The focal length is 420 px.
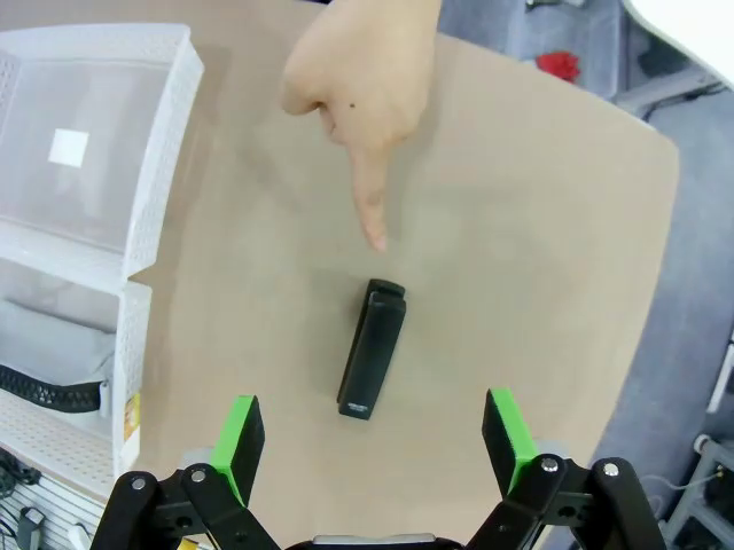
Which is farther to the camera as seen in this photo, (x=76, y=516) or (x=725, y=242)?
(x=725, y=242)

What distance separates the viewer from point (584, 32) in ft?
3.839

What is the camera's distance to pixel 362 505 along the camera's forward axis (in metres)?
0.393

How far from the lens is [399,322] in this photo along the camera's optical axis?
314mm

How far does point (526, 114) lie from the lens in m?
0.347

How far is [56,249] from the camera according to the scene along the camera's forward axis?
1.009 feet

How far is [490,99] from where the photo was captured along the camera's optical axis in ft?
1.128

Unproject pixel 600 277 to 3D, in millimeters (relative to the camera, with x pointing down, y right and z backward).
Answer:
(-4, 231, -372)

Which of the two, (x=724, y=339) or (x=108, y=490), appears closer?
(x=108, y=490)

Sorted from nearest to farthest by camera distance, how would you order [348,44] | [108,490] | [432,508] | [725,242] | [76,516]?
[348,44]
[108,490]
[432,508]
[76,516]
[725,242]

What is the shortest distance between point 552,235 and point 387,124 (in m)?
0.231

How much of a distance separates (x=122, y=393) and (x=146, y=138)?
230 mm

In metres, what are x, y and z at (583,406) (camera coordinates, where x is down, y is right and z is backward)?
(0.133, 0.229, -0.390)

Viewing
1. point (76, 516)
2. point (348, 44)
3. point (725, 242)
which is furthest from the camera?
point (725, 242)

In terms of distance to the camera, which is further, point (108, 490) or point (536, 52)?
point (536, 52)

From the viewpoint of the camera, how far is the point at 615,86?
3.449 feet

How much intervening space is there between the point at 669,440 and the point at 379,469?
171.2 cm

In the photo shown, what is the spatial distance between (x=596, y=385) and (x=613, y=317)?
7.4 cm

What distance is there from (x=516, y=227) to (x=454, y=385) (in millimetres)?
158

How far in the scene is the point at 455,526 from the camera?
40.3cm

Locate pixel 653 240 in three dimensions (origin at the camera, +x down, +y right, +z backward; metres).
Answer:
(-0.045, 0.304, -0.370)

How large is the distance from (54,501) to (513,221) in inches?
33.95

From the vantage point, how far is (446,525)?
0.402 meters
